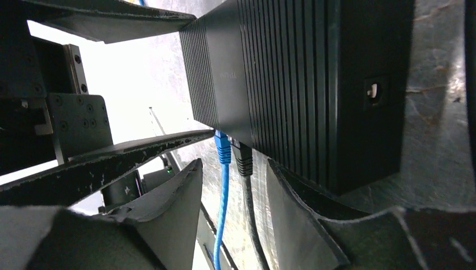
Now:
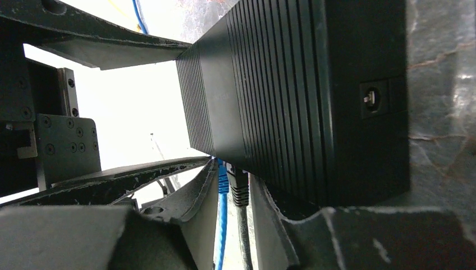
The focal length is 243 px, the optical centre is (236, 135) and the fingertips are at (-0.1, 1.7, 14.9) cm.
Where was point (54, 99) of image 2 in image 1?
[63, 75]
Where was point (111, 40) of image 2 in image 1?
[110, 14]
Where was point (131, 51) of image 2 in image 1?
[131, 24]
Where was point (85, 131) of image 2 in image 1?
[94, 108]
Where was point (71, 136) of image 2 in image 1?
[82, 113]
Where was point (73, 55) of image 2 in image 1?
[76, 30]
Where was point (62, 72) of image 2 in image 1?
[68, 49]
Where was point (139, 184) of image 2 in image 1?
[147, 158]
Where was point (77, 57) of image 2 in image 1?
[80, 31]
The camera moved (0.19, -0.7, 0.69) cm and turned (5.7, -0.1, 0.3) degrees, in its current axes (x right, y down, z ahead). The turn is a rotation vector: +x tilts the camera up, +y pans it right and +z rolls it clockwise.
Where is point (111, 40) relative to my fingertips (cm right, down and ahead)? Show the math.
In image 1: (110, 14)
Lens distortion: small
Without the rotation = (110, 14) rotated by (-5.7, 0.1, -0.3) degrees = (115, 44)
Shift in x = 115 − 111 = 4 px, too small to triangulate
Estimated depth ≈ 13.2 cm
Right of the camera = (x − centre x) × depth ÷ focal length = (111 − 236) × 13.2 ÷ 243 = -6.8 cm
Down from the camera = (y − centre y) × depth ÷ focal length = (40 − 135) × 13.2 ÷ 243 = -5.2 cm
From the fingertips = (right, down, depth) − fingertips = (-6.8, -5.2, 13.2) − (-0.1, 1.7, 14.9) = (-6.7, -6.9, -1.7) cm
Between the fingers? no
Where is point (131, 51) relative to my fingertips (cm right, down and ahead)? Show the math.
In image 1: (131, 24)
Lens distortion: small
Without the rotation = (131, 24) rotated by (-5.7, 0.1, -0.3) degrees = (135, 53)
Shift in x = 135 − 131 = 4 px, too small to triangulate
Estimated depth ≈ 14.7 cm
Right of the camera = (x − centre x) × depth ÷ focal length = (131 − 236) × 14.7 ÷ 243 = -6.4 cm
Down from the camera = (y − centre y) × depth ÷ focal length = (51 − 135) × 14.7 ÷ 243 = -5.1 cm
From the fingertips = (right, down, depth) − fingertips = (-6.4, -5.1, 14.7) − (-0.1, 1.7, 14.9) = (-6.3, -6.8, -0.2) cm
Between the fingers? no
